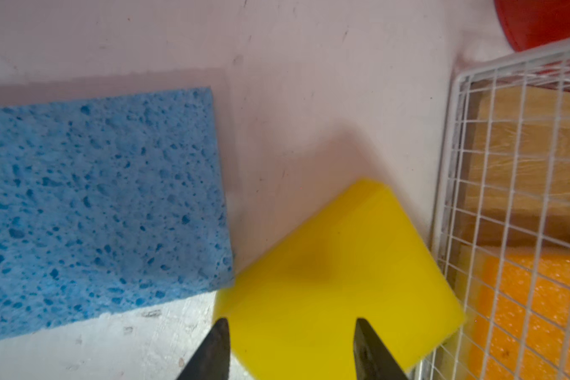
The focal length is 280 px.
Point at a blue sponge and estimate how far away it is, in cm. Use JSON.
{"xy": [50, 217], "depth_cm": 10.1}
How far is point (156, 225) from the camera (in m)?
0.11
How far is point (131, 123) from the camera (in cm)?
10.2
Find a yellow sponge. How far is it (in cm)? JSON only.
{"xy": [339, 278], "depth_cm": 11.2}
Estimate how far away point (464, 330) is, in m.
0.13
